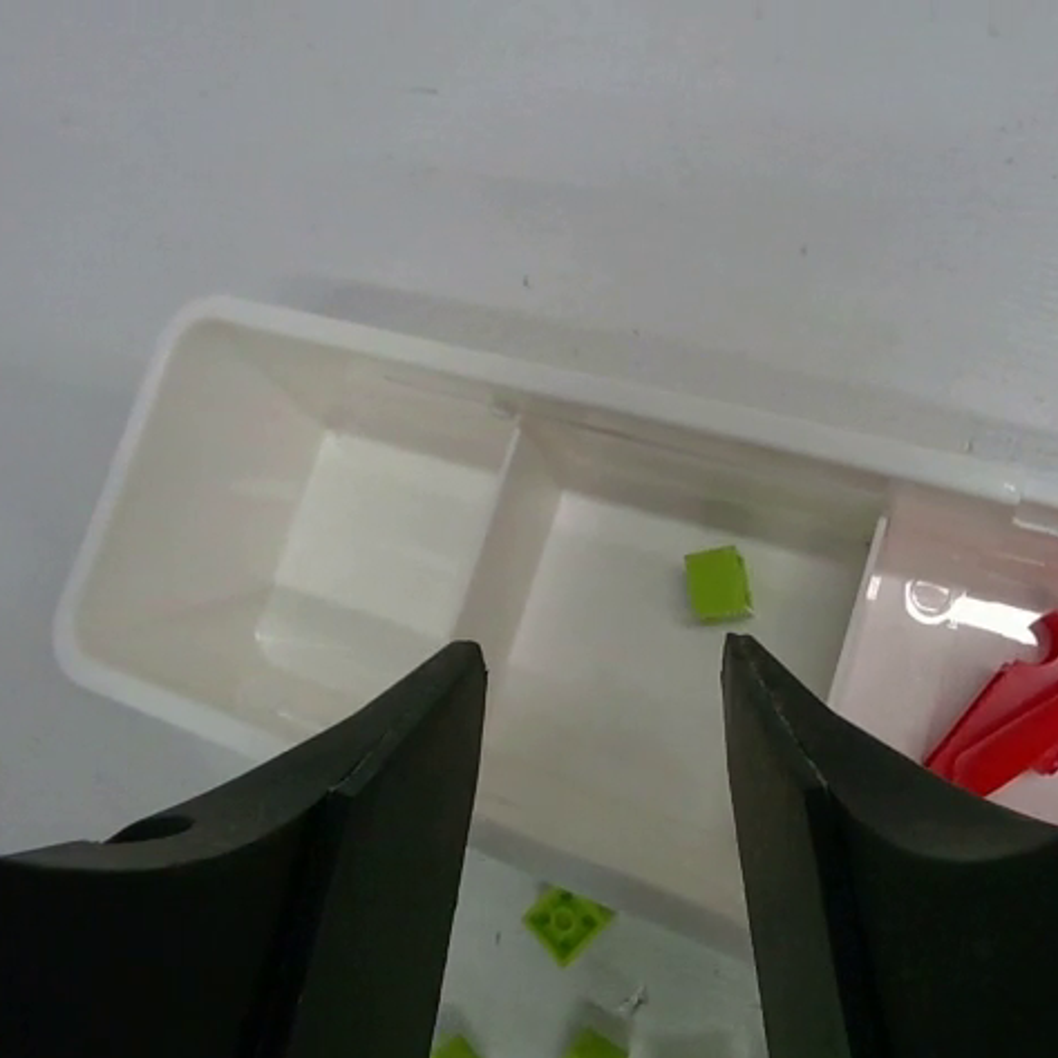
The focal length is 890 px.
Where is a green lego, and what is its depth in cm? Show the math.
Position in the image: (562, 918)
Endpoints: (544, 896), (589, 942)
Span in the image = √((589 − 544)² + (942 − 896)²) = 64 px
Physical span ≈ 1.5 cm
Depth = focal length × physical span / span in the image = 890 × 1.5 / 64 = 20.9 cm
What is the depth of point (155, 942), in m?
0.050
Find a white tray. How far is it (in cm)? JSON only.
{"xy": [338, 497], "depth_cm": 26.1}
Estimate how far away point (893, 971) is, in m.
0.056
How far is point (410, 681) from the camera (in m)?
0.121
